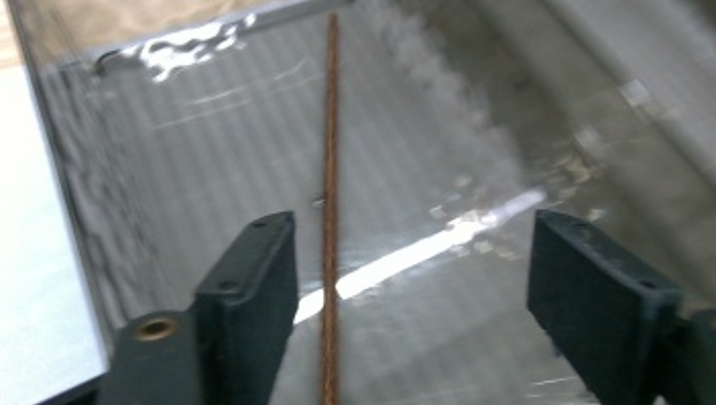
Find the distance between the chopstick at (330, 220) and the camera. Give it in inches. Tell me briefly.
8.1 in, roughly.

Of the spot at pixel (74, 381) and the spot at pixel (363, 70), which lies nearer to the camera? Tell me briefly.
The spot at pixel (74, 381) is closest.

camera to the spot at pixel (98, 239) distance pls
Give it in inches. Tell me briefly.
About 5.2 in from the camera.

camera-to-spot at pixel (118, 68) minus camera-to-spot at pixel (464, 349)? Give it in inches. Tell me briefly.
That's about 2.3 in.

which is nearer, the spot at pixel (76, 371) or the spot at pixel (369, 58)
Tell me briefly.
The spot at pixel (76, 371) is the nearer one.

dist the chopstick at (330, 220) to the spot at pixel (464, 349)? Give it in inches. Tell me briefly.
Looks like 3.2 in.

